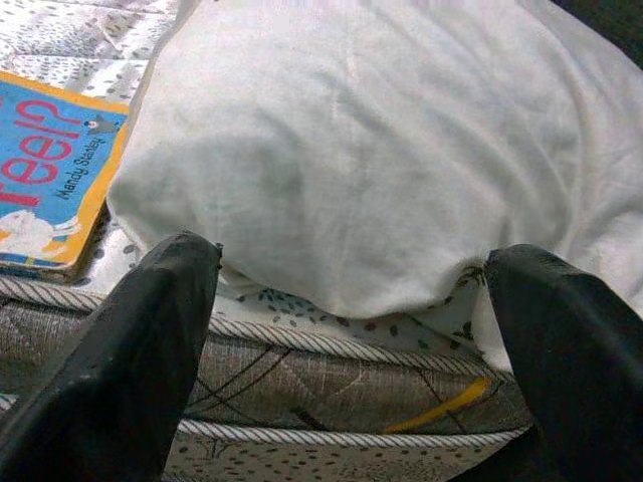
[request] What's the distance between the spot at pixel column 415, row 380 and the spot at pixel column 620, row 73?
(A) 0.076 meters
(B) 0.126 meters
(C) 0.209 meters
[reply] (C) 0.209 meters
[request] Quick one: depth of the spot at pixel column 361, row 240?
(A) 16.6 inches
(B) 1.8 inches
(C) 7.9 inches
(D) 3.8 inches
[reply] (C) 7.9 inches
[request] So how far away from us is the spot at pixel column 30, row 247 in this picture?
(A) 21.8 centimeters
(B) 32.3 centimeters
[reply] (A) 21.8 centimeters
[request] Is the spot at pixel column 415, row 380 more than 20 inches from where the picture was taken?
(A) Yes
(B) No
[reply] (B) No
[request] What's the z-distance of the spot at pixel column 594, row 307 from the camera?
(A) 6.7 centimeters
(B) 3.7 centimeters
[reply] (A) 6.7 centimeters
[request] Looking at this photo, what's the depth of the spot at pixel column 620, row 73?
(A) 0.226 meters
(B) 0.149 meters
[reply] (A) 0.226 meters
